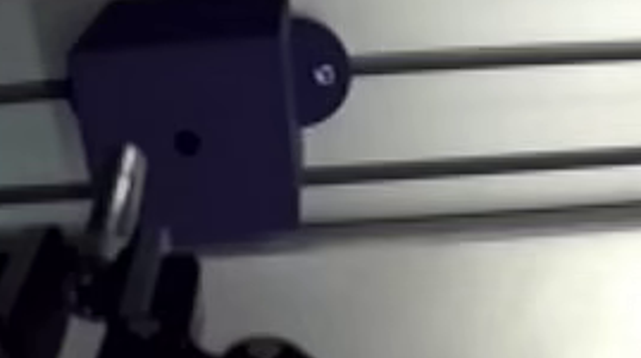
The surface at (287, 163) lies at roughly 0.322 m from the camera.
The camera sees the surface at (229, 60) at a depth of 0.306 m.
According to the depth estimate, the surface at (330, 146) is 0.396 m from the camera.
